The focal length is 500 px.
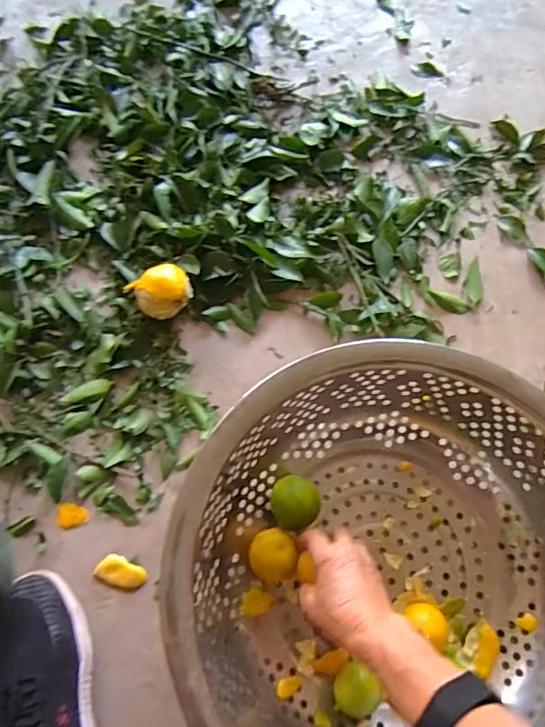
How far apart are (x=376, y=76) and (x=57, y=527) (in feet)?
2.634

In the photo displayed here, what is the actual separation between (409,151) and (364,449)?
46.0cm

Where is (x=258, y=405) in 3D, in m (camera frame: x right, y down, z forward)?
(-0.013, 0.040, 0.475)

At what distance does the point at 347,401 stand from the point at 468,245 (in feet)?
1.031

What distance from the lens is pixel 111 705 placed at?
0.493 meters

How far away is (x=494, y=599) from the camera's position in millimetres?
542

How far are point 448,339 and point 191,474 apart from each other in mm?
386

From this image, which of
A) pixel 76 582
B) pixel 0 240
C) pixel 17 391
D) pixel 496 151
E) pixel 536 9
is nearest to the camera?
pixel 76 582

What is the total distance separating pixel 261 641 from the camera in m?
0.513

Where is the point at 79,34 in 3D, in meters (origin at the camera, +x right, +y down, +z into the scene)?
(-0.308, -0.524, 0.801)

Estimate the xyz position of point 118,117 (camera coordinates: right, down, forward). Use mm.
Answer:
(-228, -365, 747)

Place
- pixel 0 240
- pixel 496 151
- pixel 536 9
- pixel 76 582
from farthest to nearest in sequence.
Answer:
pixel 536 9
pixel 496 151
pixel 0 240
pixel 76 582

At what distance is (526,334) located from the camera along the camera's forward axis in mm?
658

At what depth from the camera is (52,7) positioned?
2.772 ft

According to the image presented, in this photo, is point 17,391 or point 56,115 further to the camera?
point 56,115

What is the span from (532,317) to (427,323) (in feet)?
0.464

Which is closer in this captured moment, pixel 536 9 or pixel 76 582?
pixel 76 582

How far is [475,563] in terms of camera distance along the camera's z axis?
556mm

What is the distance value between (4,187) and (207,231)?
291 mm

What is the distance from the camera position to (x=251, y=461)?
0.530 meters

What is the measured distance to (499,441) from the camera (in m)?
0.542

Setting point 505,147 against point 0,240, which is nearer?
point 0,240

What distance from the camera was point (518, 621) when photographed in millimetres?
526
